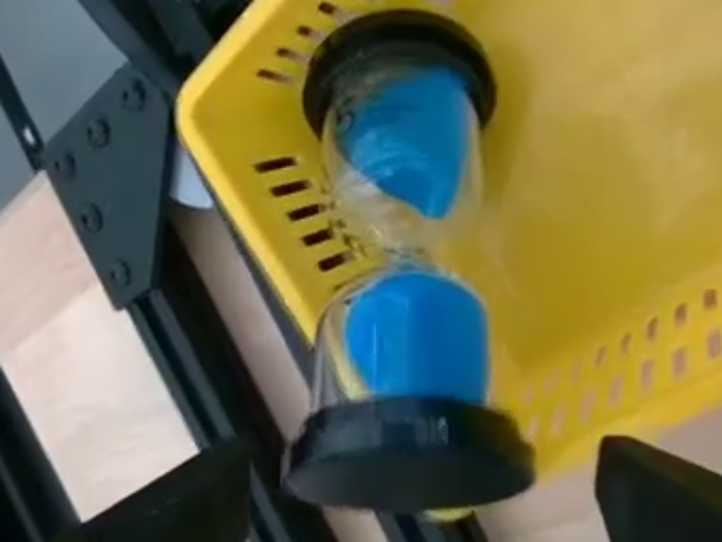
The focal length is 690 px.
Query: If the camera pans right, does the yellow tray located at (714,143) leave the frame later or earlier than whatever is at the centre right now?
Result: later
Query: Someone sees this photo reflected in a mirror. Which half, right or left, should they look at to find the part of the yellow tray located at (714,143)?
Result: left
